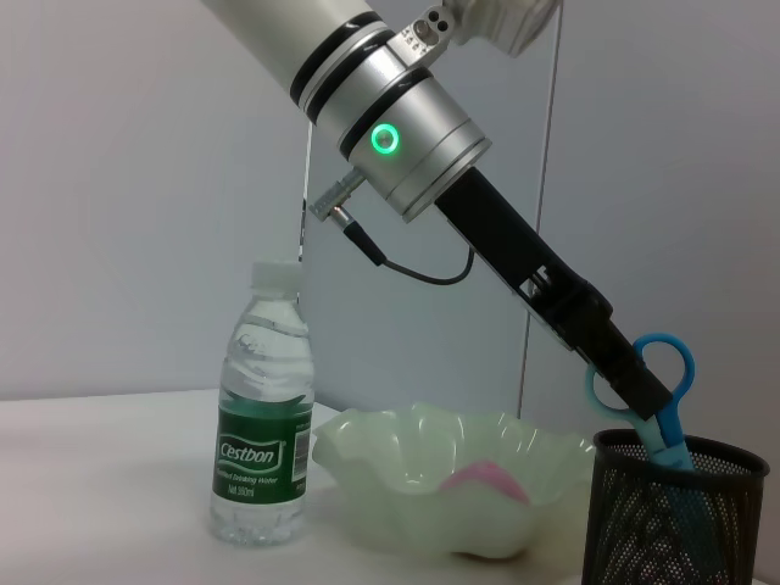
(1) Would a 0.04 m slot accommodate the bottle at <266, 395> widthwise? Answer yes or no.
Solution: no
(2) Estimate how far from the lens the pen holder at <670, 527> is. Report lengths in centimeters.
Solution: 34.2 cm
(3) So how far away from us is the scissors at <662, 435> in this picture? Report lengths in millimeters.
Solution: 357 mm
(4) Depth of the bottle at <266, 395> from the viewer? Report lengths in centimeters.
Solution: 45.2 cm
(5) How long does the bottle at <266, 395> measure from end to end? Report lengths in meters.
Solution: 0.175 m
